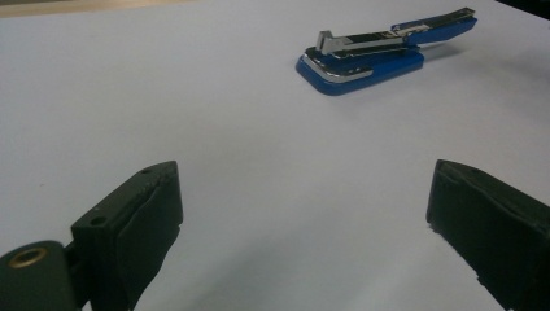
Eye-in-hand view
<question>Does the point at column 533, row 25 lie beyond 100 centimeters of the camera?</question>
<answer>Nope</answer>
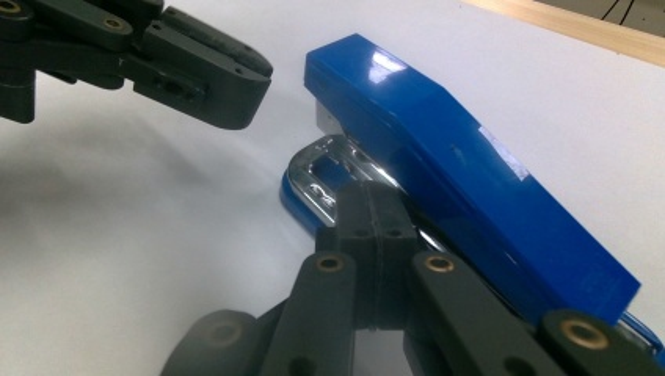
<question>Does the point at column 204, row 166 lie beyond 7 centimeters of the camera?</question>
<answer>Yep</answer>
